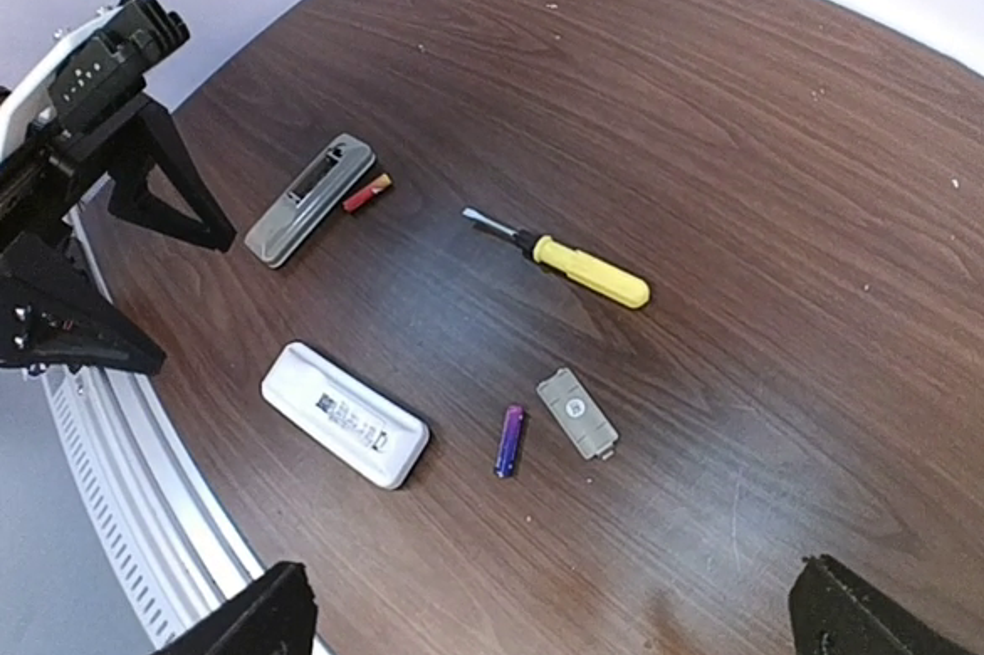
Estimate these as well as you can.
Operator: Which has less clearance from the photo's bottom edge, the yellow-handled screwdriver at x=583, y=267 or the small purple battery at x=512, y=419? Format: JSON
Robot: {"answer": "the small purple battery"}
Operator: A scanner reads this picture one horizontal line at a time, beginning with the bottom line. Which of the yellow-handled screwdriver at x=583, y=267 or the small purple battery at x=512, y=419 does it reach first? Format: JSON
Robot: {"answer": "the small purple battery"}
